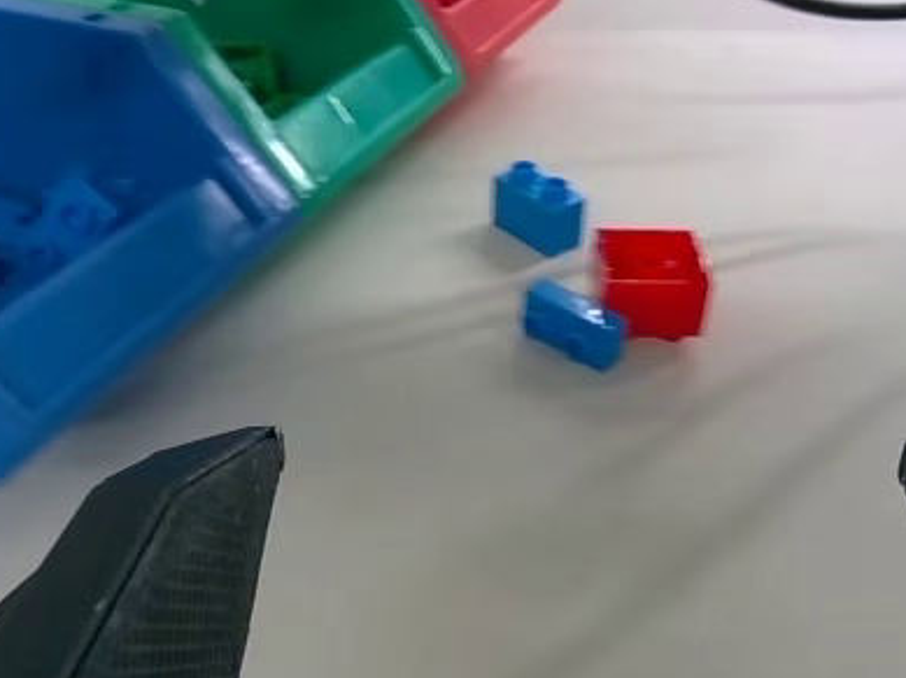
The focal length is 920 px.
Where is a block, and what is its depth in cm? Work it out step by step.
Location: (653, 273)
Endpoints: (599, 284), (709, 284)
Apparent span = 709 - 599 = 110 px
Actual span ~ 3.1 cm
Depth = focal length * actual span / apparent span = 920 * 3.1 / 110 = 25.9 cm
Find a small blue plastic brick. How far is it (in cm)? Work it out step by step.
Location: (539, 206)
Endpoints: (495, 182), (581, 233)
Apparent span = sqrt((581 - 495)**2 + (233 - 182)**2) = 100 px
Actual span ~ 3.5 cm
Depth = focal length * actual span / apparent span = 920 * 3.5 / 100 = 32.2 cm
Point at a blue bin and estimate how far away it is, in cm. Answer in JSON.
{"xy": [22, 192], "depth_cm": 29.5}
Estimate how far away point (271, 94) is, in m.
0.37
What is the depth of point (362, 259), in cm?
30.7
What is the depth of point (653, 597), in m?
0.20
